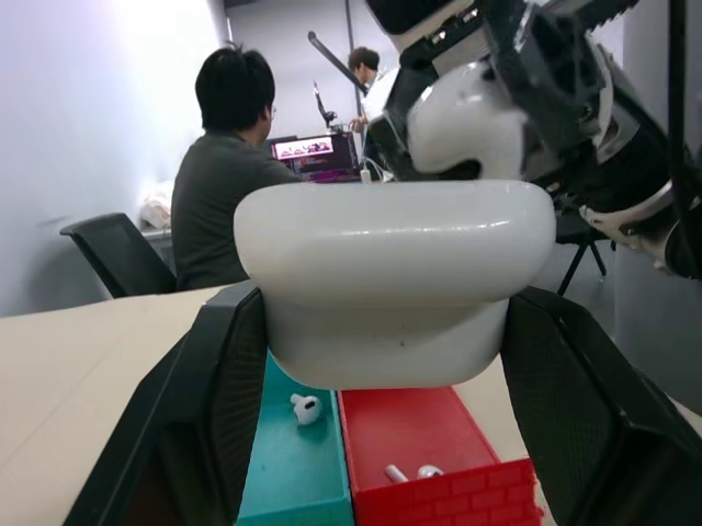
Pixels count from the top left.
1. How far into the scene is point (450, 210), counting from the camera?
7.4 centimeters, roughly.
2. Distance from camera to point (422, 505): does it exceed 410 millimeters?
Nope
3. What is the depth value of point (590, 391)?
Estimated at 6.1 centimeters.
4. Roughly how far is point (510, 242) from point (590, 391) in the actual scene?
About 2.6 centimeters, straight-line.
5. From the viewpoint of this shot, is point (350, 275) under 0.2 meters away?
Yep
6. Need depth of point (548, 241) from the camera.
Approximately 7.6 centimeters.
